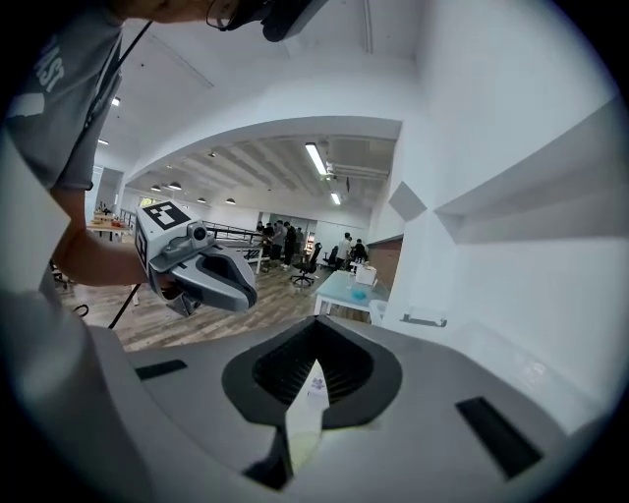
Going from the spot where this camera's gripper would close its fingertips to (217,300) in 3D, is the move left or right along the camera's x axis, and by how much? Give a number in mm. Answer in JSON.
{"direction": "left", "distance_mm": 101}

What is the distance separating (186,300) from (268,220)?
538.9 centimetres

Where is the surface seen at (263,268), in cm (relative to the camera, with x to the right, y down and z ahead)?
(-161.9, 70.6, 453.4)

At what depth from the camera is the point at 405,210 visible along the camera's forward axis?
0.884 metres

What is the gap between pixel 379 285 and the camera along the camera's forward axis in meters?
1.975

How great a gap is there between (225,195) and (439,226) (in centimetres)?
660.8

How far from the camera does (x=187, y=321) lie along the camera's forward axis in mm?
1319

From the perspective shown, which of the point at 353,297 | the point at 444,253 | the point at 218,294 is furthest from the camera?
the point at 353,297

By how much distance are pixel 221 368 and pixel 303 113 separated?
54.28 inches

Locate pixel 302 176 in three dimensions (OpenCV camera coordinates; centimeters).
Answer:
(-42.5, -235.0, 467.7)

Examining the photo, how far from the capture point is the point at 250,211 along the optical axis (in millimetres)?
4993

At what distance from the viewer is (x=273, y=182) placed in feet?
16.105

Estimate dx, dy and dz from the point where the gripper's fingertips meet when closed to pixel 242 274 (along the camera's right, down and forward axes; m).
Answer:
(-0.086, -0.017, 0.070)

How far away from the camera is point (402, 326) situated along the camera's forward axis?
1.406 feet

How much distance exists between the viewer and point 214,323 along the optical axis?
1492 millimetres

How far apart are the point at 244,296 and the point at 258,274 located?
415.9 cm

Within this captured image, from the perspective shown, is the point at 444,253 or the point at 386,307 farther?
the point at 444,253

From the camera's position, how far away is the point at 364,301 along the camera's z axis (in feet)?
4.312

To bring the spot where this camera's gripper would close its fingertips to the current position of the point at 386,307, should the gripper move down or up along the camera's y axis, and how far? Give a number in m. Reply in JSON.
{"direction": "down", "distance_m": 0.146}

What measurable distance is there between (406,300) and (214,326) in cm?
196.8

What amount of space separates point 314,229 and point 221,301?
496.4cm

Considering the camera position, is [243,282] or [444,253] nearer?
[243,282]

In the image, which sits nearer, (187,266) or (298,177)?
(187,266)

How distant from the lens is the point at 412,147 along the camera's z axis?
2.149 feet

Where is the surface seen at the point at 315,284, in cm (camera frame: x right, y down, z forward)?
(3.0, 110.1, 421.5)

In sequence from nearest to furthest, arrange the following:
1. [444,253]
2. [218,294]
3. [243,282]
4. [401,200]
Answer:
[218,294] → [243,282] → [444,253] → [401,200]

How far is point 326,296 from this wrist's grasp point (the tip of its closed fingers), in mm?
1255
